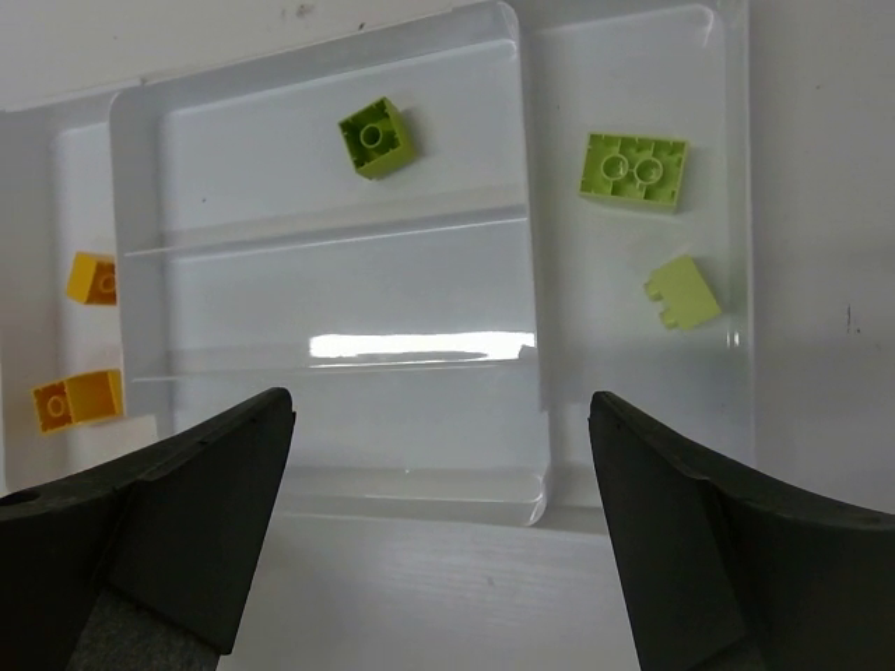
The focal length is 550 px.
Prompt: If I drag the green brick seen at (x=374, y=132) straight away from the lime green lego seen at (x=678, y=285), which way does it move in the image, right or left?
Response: left

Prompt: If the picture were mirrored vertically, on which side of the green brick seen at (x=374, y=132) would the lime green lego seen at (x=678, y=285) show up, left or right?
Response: right

